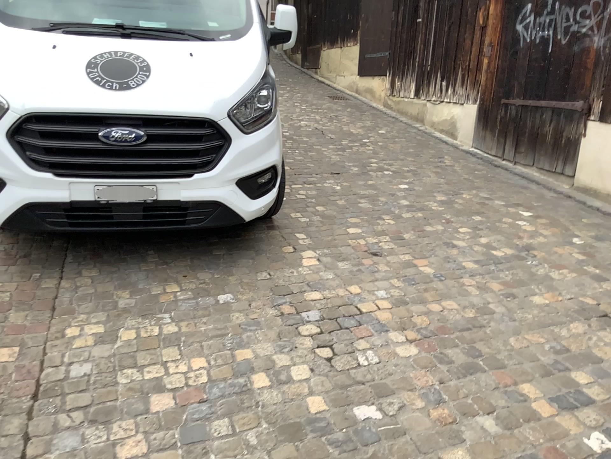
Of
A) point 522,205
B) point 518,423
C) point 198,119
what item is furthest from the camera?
point 522,205

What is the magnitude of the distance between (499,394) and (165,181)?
1920 millimetres

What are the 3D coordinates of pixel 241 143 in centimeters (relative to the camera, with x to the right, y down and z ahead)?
(-33, -48, 283)

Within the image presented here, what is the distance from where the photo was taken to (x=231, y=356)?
7.33ft

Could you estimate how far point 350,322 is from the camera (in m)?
2.52

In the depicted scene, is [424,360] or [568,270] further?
[568,270]

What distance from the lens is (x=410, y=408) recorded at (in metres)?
1.96

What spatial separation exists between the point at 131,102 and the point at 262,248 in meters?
1.21

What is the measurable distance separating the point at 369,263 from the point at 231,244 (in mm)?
911

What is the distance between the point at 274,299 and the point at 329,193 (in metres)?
1.87

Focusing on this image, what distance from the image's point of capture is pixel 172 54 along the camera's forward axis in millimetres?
2873

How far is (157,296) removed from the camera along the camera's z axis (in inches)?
106

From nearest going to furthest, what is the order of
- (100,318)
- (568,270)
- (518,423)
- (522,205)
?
1. (518,423)
2. (100,318)
3. (568,270)
4. (522,205)

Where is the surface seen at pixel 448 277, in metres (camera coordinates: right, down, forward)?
(0.89, 0.28, 3.04)

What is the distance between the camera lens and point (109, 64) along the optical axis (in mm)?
2680

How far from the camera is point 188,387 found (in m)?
2.04

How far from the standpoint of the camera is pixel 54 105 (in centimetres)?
250

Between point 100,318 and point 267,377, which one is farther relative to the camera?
point 100,318

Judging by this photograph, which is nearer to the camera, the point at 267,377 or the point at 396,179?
the point at 267,377

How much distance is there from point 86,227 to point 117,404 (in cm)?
157

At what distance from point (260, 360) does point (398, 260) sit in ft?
4.43

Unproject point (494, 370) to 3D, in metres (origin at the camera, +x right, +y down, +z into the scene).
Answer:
(0.84, 0.61, 2.21)

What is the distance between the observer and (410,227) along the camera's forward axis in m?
3.79
